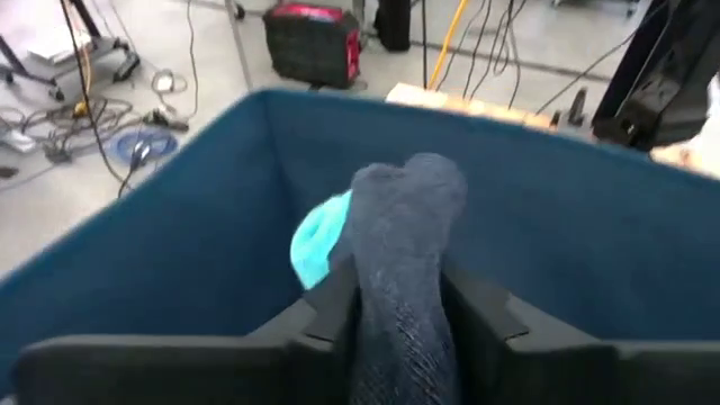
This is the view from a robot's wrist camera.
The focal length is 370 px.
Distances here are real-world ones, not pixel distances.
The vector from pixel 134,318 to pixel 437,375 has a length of 18.9 cm.
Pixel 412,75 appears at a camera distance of 225.4 cm.
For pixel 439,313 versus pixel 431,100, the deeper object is pixel 431,100.
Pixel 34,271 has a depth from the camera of 15.7 cm.
